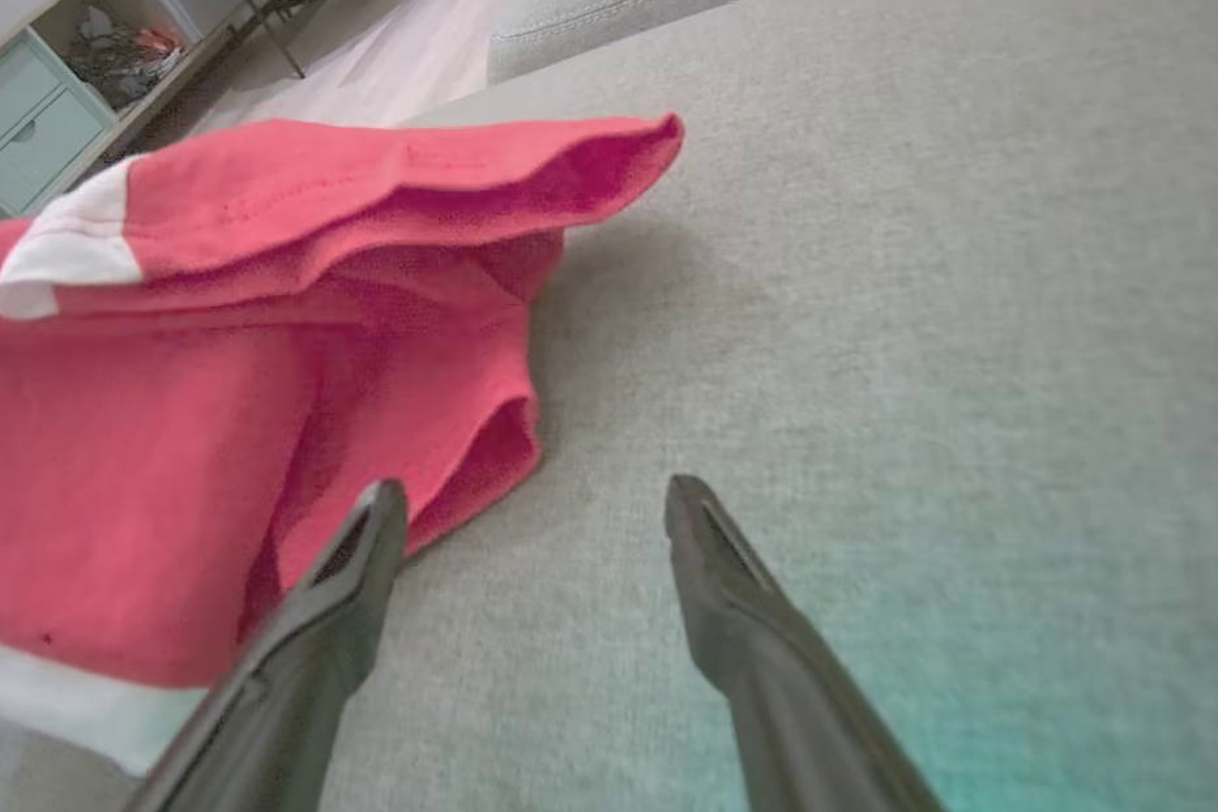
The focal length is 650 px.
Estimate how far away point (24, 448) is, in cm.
13.9
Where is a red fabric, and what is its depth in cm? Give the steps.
Location: (48, 475)
Edge pixels: (182, 143), (188, 684)
Size in the image = sqrt((188 - 182)^2 + (684 - 143)^2) = 541 px
Actual size: about 12.2 cm
Distance from the camera = focal length * actual size / size in the image = 650 * 12.2 / 541 = 14.7 cm
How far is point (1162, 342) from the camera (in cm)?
11.5
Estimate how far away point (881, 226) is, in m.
0.160
